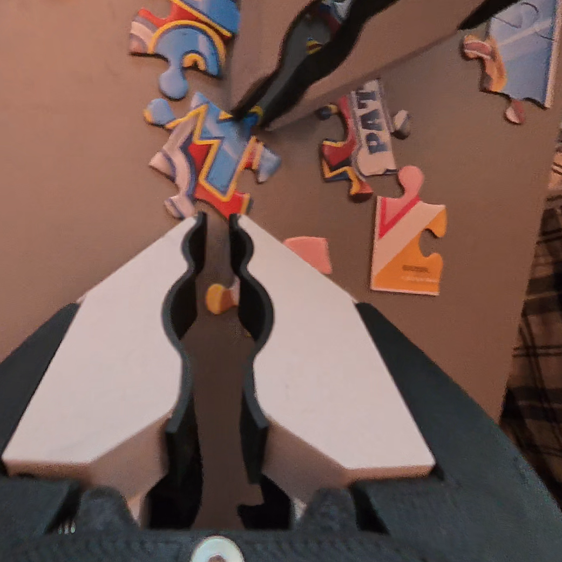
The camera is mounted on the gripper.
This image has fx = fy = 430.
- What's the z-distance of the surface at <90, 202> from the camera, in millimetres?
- 135 mm
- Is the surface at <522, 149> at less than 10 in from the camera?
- yes
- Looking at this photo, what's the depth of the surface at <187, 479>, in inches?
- 6.0 in
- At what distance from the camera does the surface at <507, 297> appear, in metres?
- 0.214 m
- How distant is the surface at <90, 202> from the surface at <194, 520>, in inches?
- 4.6 in
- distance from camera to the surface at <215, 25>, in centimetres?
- 14.9 cm
